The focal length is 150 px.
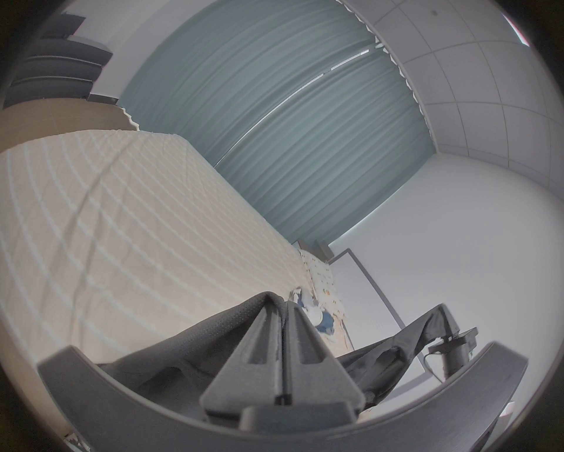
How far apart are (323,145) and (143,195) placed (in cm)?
159.9

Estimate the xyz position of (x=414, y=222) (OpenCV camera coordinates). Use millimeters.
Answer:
(1411, -34, 1288)

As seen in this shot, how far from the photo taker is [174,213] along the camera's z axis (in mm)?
515

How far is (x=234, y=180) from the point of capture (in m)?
1.569

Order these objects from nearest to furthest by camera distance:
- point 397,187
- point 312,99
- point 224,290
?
point 224,290 → point 312,99 → point 397,187

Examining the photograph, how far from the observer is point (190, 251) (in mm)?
479

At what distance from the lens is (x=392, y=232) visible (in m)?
1.433

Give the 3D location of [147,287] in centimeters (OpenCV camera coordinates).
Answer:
(-32.6, 14.9, 27.9)

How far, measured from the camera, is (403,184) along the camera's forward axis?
1.732 metres

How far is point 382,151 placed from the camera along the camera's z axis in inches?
59.96

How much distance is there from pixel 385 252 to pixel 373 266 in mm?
196

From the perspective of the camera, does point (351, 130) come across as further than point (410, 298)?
Yes

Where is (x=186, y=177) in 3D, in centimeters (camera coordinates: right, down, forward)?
(-52.6, -26.6, 73.5)

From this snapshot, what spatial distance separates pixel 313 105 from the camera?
128.0 cm

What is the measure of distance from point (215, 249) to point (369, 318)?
125.8 centimetres

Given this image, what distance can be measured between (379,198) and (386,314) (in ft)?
4.747

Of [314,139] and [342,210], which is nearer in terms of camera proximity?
[314,139]

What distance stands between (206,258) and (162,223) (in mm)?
200

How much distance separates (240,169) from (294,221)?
0.874 m

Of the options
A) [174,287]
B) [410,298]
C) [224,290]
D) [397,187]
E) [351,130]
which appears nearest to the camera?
[174,287]

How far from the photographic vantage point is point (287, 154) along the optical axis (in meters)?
1.498

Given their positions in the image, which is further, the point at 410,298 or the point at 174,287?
the point at 410,298

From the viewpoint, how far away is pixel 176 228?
1.598 feet
